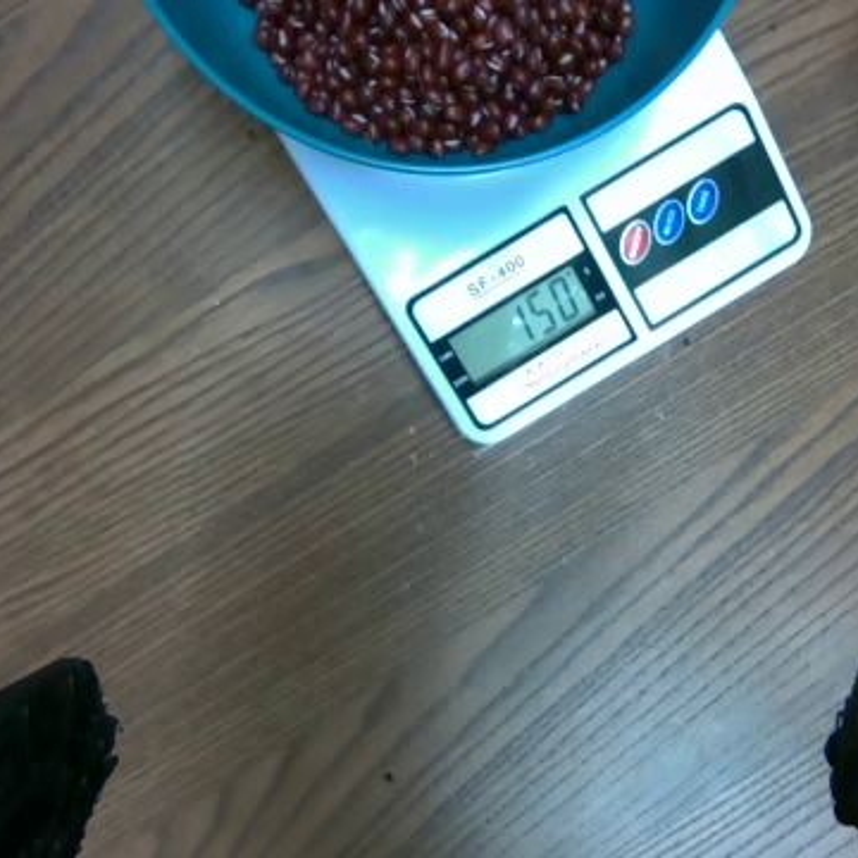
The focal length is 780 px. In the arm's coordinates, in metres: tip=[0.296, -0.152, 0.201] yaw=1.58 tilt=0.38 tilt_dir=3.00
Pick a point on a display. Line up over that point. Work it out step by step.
Display: pixel (530, 322)
Going straight down, the gripper lands at: (453, 475)
Gap right in the picture ≈ 0.028 m
Gap up in the picture ≈ 0.060 m
Picture right, in the arm's axes = (cos(yaw), sin(yaw)) = (cos(1.58), sin(1.58)) = (-0.009, 1.000)
Picture up, in the arm's axes = (-sin(yaw), cos(yaw)) = (-1.000, -0.009)
Move = gap right * picture right + gap up * picture up = 0.028 * (-0.009, 1.000) + 0.060 * (-1.000, -0.009) = (-0.060, 0.027) m
Goal = tip + move = (0.296, -0.152) + (-0.060, 0.027) = (0.236, -0.125) m
Length of the move = sqrt((-0.060)^2 + 0.027^2) = 0.066 m
Lined up already (within 0.02 m)? 0.066 >= 0.02, so no
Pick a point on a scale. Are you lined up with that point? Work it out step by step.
Scale: pixel (551, 263)
Going straight down, the gripper lands at: (453, 475)
Gap right in the picture ≈ 0.034 m
Gap up in the picture ≈ 0.081 m
Picture right, in the arm's axes = (cos(yaw), sin(yaw)) = (cos(1.58), sin(1.58)) = (-0.009, 1.000)
Picture up, in the arm's axes = (-sin(yaw), cos(yaw)) = (-1.000, -0.009)
Move = gap right * picture right + gap up * picture up = 0.034 * (-0.009, 1.000) + 0.081 * (-1.000, -0.009) = (-0.081, 0.033) m
Goal = tip + move = (0.296, -0.152) + (-0.081, 0.033) = (0.215, -0.119) m
Length of the move = sqrt((-0.081)^2 + 0.033^2) = 0.087 m
Lined up (within 0.02 m)? 0.087 >= 0.02, so no
